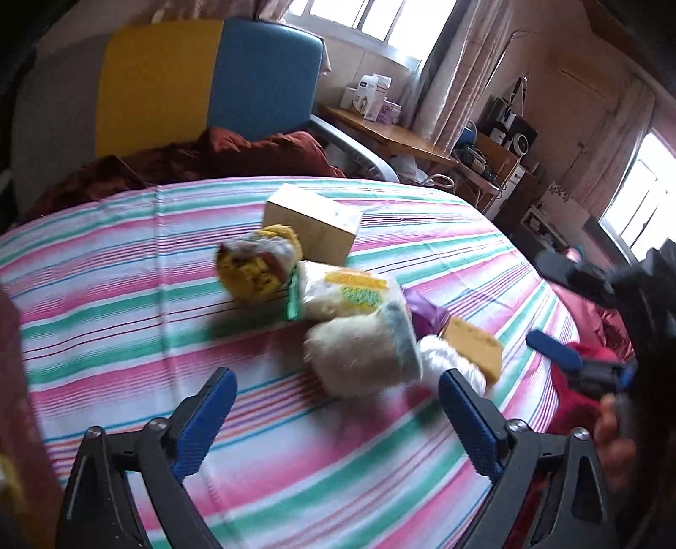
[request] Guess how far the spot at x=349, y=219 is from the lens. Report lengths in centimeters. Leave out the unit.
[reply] 26.1
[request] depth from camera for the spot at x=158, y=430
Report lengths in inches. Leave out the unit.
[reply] 2.4
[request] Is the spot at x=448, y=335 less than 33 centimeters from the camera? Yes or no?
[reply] Yes.
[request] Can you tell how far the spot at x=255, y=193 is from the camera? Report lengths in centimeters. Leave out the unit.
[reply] 32.7
